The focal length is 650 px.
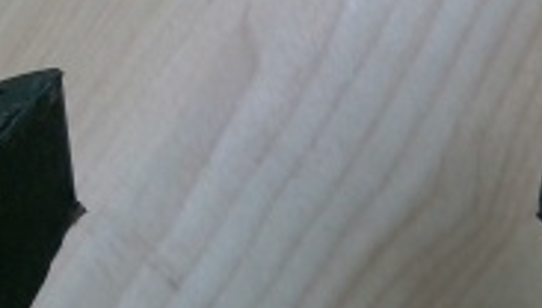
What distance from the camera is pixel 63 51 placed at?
0.621 ft

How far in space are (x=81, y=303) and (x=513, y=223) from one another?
110 mm

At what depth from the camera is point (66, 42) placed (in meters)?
0.190

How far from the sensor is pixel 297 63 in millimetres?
161

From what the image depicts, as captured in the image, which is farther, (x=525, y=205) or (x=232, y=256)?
(x=232, y=256)

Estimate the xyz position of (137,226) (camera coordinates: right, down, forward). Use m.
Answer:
(-0.035, 0.019, 0.169)

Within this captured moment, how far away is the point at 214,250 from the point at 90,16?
0.081 meters

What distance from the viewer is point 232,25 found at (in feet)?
0.558

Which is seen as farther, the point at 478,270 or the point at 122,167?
the point at 122,167

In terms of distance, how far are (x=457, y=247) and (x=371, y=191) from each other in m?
0.022

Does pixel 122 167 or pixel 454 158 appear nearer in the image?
pixel 454 158

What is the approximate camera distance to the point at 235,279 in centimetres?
15.7

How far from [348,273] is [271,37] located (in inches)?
2.46

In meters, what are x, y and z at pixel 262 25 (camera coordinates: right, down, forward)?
(-0.002, -0.034, 0.167)

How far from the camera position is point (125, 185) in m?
0.173

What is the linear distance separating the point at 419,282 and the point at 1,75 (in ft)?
0.456

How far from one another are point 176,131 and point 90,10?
50 millimetres

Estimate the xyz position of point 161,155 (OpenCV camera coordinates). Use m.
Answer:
(-0.029, 0.000, 0.171)

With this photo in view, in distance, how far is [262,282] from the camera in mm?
155

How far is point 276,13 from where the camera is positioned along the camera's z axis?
0.545 feet

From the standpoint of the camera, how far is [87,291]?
171mm
